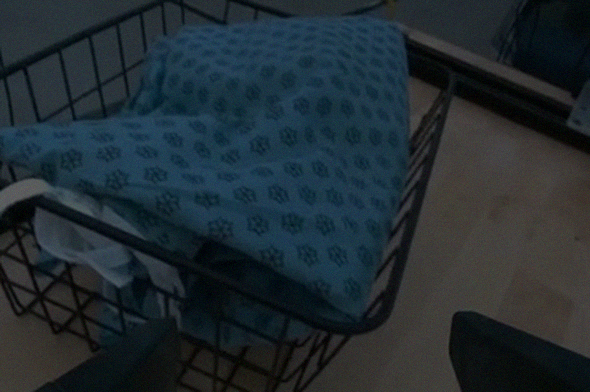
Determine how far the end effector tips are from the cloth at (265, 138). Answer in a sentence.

I'd put it at 0.159 metres.

